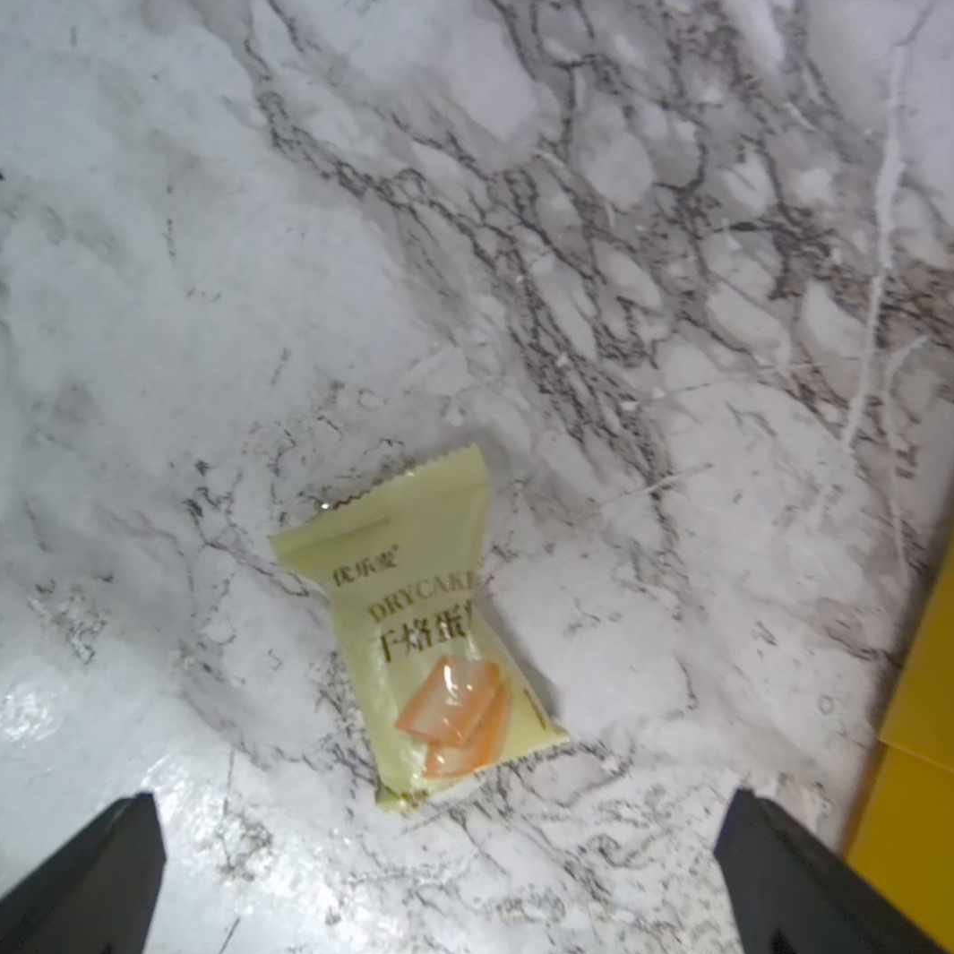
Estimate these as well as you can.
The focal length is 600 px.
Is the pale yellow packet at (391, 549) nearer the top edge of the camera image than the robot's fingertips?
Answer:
Yes.
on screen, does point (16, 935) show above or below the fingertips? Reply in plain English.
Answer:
Point (16, 935) appears below the fingertips in the photo.
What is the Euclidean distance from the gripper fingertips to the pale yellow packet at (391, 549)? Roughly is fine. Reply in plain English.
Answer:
I'd put it at 6 cm.
